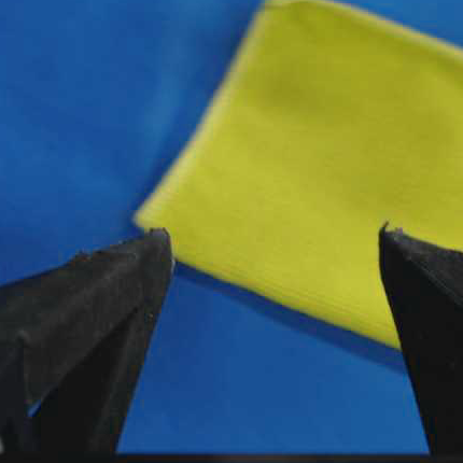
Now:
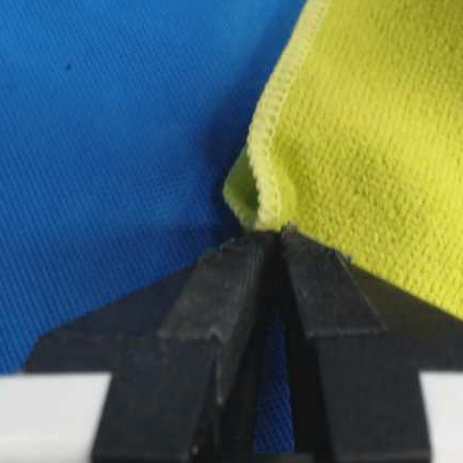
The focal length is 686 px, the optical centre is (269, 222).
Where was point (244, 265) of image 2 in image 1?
on the gripper
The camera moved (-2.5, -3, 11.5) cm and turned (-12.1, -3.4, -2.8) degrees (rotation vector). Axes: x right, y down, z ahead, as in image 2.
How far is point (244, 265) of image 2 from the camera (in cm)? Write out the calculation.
Match in image 1: it moves with the camera, so can't triangulate
Depth by eye ≈ 11.3 cm
